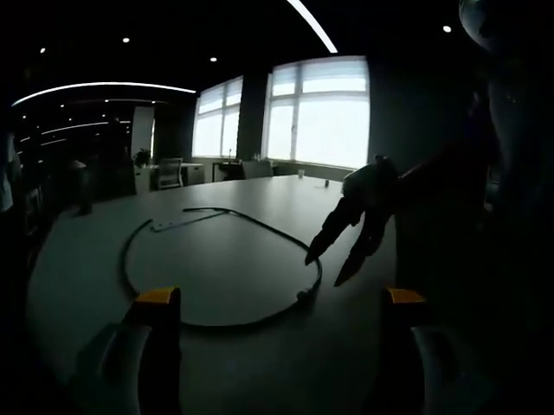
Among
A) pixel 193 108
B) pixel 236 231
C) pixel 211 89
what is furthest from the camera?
pixel 193 108

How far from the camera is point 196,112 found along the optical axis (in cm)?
436.8

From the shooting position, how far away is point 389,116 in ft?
5.97

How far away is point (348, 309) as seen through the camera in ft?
0.80

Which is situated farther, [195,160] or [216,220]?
[195,160]

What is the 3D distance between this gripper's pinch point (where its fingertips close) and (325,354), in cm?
13.5

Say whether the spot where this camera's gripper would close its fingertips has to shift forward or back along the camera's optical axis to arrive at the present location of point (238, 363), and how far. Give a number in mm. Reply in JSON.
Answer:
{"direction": "forward", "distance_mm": 31}

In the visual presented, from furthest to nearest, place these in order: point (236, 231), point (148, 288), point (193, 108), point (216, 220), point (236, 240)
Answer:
point (193, 108)
point (216, 220)
point (236, 231)
point (236, 240)
point (148, 288)

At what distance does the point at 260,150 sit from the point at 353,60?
7.568ft

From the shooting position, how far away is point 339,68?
210.8cm

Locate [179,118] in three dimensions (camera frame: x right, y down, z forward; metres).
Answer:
(-3.279, -2.974, 4.850)

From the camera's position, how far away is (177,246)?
1.248 ft

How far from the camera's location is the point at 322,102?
243.4 centimetres

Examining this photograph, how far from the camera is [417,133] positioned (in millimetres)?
1644

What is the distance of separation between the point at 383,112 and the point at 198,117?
4704mm

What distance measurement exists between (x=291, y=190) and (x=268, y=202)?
0.39 metres

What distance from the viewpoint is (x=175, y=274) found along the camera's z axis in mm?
284

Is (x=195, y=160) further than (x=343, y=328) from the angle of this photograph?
Yes

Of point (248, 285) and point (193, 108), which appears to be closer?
point (248, 285)

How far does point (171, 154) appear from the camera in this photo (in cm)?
531.7

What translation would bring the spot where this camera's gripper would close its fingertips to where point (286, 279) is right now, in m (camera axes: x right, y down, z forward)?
(0.008, 0.068, 0.200)

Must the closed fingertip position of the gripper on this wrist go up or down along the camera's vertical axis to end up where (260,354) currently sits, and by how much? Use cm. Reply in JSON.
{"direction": "down", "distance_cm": 11.0}

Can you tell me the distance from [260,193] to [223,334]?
2.883ft

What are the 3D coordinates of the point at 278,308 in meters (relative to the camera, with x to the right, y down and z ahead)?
(-0.002, 0.146, 0.245)

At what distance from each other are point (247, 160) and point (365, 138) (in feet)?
7.42

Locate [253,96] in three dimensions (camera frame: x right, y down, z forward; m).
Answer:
(-0.530, -2.271, 3.163)

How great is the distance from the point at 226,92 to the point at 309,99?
2.35 m
